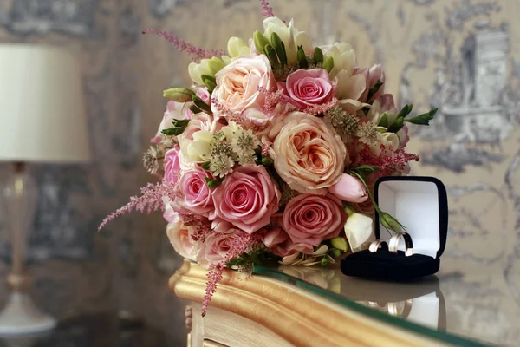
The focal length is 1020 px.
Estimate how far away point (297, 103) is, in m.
0.861
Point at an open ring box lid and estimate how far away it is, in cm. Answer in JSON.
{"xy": [416, 222], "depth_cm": 83.9}
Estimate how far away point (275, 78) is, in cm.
89.2
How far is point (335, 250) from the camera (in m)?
0.861
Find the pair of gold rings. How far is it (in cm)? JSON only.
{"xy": [394, 244], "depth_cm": 80.6}
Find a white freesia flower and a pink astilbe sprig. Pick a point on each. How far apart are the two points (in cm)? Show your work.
White freesia flower: at (345, 71), depth ≈ 89.3 cm
Pink astilbe sprig: at (231, 254), depth ≈ 84.3 cm
Offset across the image ≈ 18.4 cm
Depth offset = 89.3 − 84.3 = 5.0 cm
Distance = √(offset across the image² + depth offset²) = √(18.4² + 5.0²) = 19.1 cm
